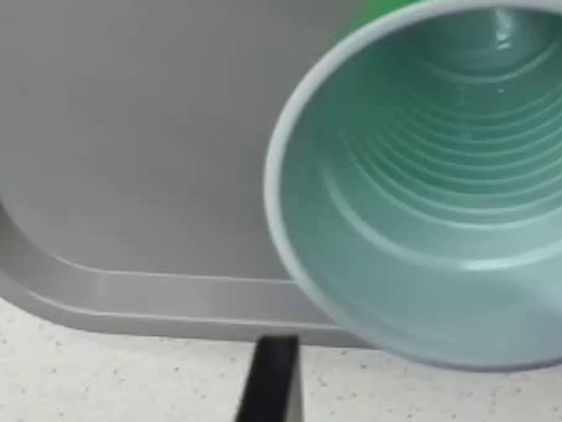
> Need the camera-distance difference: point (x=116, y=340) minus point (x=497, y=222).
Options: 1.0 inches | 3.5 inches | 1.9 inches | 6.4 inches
6.4 inches
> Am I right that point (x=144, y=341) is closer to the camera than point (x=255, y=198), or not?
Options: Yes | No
No
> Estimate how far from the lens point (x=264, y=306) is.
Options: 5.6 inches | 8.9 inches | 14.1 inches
14.1 inches
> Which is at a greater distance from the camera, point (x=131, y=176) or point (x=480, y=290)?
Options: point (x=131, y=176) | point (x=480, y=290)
point (x=131, y=176)
